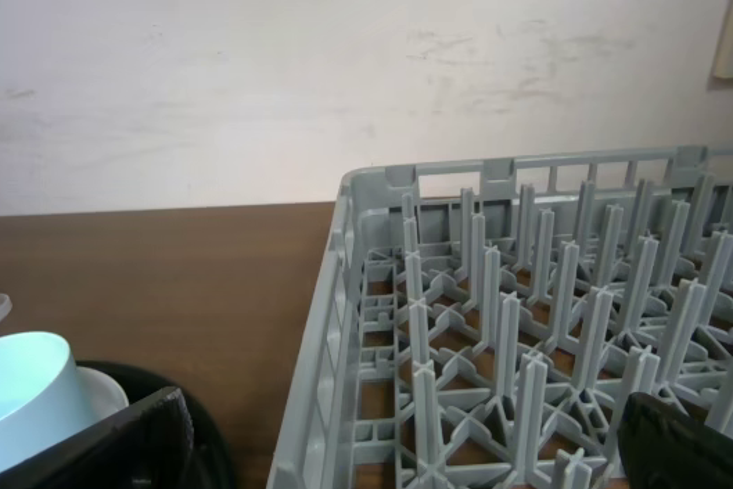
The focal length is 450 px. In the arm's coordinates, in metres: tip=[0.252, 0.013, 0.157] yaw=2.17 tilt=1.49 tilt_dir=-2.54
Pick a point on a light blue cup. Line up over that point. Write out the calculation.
Light blue cup: at (4, 399)
Going straight down, the gripper lands: below the picture
Offset right in the picture ≈ -0.221 m
Offset up in the picture ≈ 0.101 m
Picture right, in the arm's axes = (cos(yaw), sin(yaw)) = (cos(2.17), sin(2.17)) = (-0.564, 0.826)
Picture up, in the arm's axes = (-sin(yaw), cos(yaw)) = (-0.826, -0.564)
Move = offset right × picture right + offset up × picture up = -0.221 × (-0.564, 0.826) + 0.101 × (-0.826, -0.564) = (0.041, -0.240) m
New position = tip + move = (0.252, 0.013) + (0.041, -0.240) = (0.293, -0.227) m
Distance to move = √(0.041² + (-0.240)²) = 0.243 m
Lined up to begin with (within 0.02 m)? 0.243 ≥ 0.02, so no
